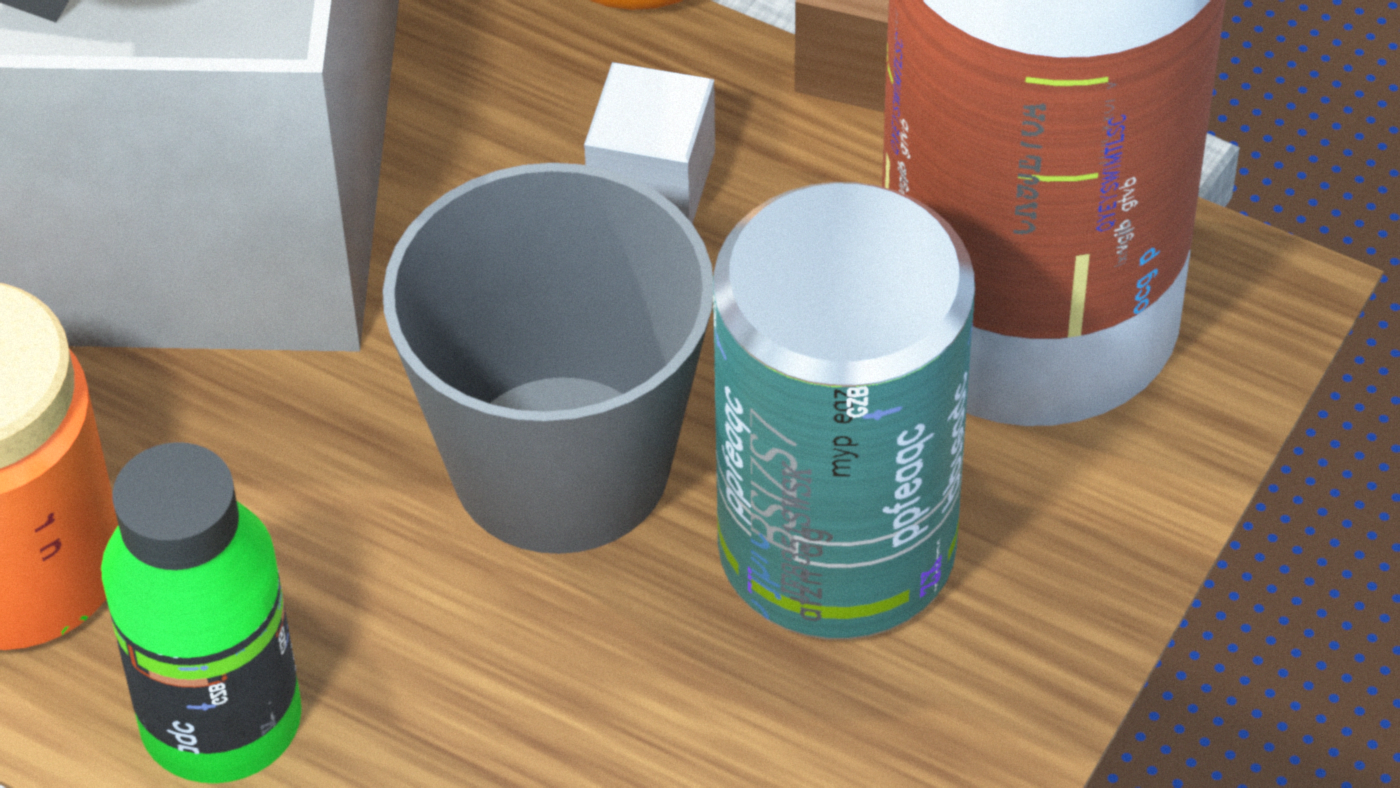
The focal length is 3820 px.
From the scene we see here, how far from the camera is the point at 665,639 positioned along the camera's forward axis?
1043mm

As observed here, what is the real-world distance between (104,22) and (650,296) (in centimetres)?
22.8

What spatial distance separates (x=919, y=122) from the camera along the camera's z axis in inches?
39.77

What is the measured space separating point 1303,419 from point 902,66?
1212mm

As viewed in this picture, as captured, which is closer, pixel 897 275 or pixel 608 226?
pixel 897 275

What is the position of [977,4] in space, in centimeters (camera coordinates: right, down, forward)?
(6.9, -9.8, 95.7)

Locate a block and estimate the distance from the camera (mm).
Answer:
(656, 132), 1109 mm

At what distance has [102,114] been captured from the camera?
3.365 ft

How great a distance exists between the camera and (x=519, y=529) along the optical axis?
1051 mm

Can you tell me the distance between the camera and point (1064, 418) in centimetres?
108.4

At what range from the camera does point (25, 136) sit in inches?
40.71

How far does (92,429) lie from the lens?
1007mm

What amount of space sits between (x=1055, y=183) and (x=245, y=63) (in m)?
0.22

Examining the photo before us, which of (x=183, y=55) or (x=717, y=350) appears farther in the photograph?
(x=183, y=55)

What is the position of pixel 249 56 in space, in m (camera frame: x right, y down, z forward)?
(-0.138, -0.103, 1.171)

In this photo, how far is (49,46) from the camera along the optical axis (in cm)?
117.5

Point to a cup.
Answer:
[552, 335]

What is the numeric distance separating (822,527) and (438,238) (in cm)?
13.5

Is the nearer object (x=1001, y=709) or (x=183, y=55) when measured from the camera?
(x=1001, y=709)
